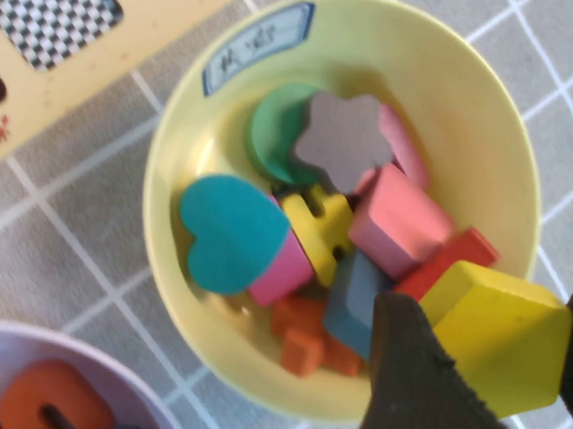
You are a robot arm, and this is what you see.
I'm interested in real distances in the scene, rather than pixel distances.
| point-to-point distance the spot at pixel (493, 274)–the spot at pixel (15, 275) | 0.145 metres |
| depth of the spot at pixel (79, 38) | 0.182 metres |
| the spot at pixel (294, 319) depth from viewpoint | 0.177 metres |
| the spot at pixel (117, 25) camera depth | 0.185 metres |
